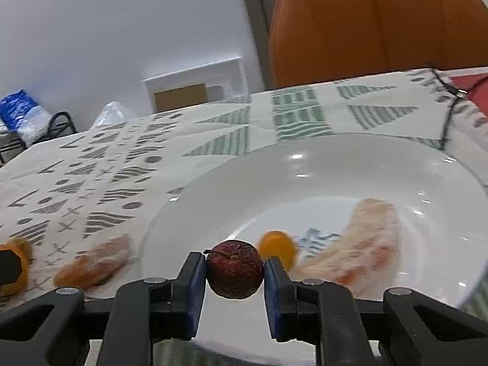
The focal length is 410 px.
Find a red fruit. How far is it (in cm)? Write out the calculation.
Location: (233, 265)
Edge pixels: (233, 239), (236, 298)
Apparent size = √((236 - 233)² + (298 - 239)²) = 59 px
Real size ≈ 2.0 cm
Depth = focal length × real size / apparent size = 410 × 2.0 / 59 = 13.9 cm
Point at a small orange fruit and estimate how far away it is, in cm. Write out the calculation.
Location: (275, 243)
Edge pixels: (259, 240), (295, 255)
Apparent size = √((295 - 259)² + (255 - 240)²) = 39 px
Real size ≈ 2.3 cm
Depth = focal length × real size / apparent size = 410 × 2.3 / 39 = 24.2 cm
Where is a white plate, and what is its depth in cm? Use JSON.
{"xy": [303, 189], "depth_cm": 30.1}
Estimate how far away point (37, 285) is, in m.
0.293
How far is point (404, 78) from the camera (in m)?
0.500
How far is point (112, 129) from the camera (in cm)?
60.1
